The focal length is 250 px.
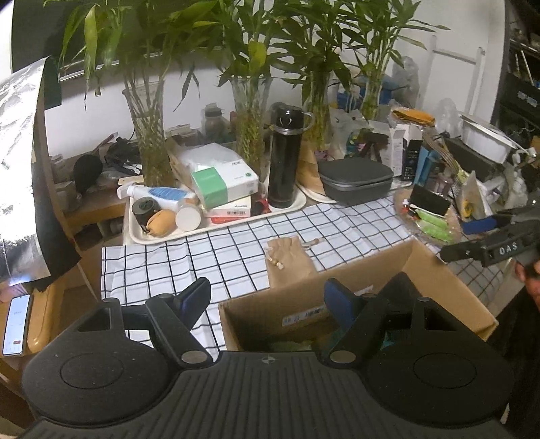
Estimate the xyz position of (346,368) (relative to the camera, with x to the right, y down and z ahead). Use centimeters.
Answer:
(2.1, 3.8, 5.6)

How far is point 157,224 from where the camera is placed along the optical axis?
0.485 m

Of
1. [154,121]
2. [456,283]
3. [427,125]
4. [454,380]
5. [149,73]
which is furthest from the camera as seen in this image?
[427,125]

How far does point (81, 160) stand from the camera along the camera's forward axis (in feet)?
2.287

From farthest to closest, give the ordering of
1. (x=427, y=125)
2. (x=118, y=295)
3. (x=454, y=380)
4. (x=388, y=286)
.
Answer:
(x=427, y=125) > (x=118, y=295) > (x=388, y=286) > (x=454, y=380)

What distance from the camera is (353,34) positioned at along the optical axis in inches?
22.44

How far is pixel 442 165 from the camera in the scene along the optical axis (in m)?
0.616

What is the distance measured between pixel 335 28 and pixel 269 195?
1.758 ft

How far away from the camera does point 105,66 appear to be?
0.303 metres

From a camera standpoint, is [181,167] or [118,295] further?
[181,167]

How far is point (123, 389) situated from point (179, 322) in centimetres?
3.5

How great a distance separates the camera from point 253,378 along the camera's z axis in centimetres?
5.2

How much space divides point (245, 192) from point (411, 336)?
0.519 m

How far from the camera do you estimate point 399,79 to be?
1150 millimetres

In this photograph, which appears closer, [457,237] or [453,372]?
[453,372]

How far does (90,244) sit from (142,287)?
580 millimetres

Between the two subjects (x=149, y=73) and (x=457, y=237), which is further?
(x=457, y=237)

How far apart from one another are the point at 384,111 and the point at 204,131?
747mm

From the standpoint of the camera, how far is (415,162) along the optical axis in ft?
2.320

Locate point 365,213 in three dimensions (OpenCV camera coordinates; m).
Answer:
(0.252, -0.029, 0.613)

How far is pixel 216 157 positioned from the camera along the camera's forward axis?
0.616 metres

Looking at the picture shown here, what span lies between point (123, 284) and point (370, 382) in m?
0.464

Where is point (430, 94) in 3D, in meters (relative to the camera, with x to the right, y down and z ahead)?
(0.914, -0.731, 1.047)
